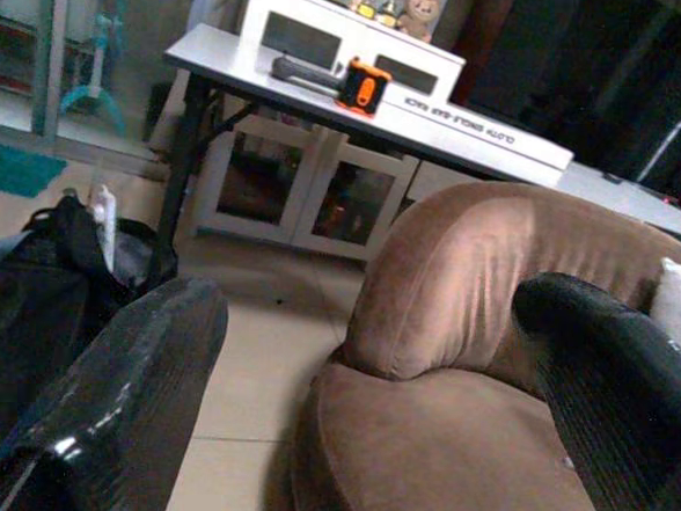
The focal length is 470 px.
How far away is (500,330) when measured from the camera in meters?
0.902

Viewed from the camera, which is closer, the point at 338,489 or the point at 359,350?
the point at 338,489

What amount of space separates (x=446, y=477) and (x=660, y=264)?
0.606 metres

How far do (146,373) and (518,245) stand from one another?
89.7cm

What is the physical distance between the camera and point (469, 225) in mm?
820

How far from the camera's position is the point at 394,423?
70.8 centimetres

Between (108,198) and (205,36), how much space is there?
0.428m

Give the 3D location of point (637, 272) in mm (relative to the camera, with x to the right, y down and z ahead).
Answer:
(570, 34, 897)

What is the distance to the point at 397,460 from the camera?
0.650m

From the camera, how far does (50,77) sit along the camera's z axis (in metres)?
1.653

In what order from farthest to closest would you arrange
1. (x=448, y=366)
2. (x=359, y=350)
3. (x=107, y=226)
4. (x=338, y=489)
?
1. (x=107, y=226)
2. (x=448, y=366)
3. (x=359, y=350)
4. (x=338, y=489)

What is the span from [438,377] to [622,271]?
1.351ft

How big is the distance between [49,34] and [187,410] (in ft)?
6.512

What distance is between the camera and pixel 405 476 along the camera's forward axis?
0.630 meters

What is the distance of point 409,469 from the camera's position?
2.099ft

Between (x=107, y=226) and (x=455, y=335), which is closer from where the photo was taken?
(x=455, y=335)

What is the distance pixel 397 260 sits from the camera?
2.480 feet

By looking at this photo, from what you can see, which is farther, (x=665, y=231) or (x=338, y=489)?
(x=665, y=231)

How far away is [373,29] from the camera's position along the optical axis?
1.490m

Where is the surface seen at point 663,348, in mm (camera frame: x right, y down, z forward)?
(48, 14, 69)

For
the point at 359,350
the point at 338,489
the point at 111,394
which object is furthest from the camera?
the point at 359,350

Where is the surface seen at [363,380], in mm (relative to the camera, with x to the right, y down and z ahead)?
(38, 211, 790)

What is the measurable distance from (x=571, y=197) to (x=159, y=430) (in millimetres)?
1037
